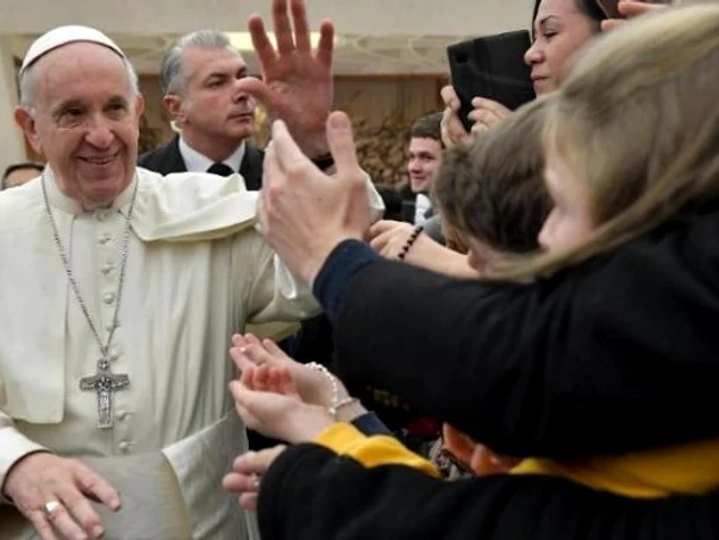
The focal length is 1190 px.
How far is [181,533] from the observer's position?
6.64 feet

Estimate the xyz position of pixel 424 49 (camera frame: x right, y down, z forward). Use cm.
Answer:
(46, -157, 851)

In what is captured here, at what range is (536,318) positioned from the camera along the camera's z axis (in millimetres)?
995

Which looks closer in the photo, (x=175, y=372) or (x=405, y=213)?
(x=175, y=372)

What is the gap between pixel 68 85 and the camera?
210 cm

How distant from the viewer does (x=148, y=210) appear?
7.20 feet

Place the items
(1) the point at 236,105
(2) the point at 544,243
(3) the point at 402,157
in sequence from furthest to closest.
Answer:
(3) the point at 402,157 > (1) the point at 236,105 > (2) the point at 544,243

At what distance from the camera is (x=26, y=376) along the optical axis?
2.01m

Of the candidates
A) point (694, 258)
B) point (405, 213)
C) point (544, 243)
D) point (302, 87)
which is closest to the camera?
point (694, 258)

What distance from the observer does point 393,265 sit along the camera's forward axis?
1097mm

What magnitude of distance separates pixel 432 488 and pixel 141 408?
3.47 feet

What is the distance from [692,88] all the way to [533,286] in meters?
0.21

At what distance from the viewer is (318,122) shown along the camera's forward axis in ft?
5.78

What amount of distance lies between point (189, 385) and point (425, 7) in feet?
21.2

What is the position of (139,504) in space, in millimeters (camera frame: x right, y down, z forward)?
(-370, 395, 2009)

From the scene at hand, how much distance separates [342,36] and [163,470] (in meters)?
6.40

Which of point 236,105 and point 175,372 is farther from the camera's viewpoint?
point 236,105

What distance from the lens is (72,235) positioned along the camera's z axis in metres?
2.18

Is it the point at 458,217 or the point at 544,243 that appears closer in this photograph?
the point at 544,243

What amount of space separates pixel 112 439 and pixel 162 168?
1839mm

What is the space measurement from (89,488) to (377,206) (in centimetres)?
66

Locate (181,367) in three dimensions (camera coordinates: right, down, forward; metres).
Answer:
(-0.31, 0.17, 2.07)

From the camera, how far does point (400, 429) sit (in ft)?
6.64
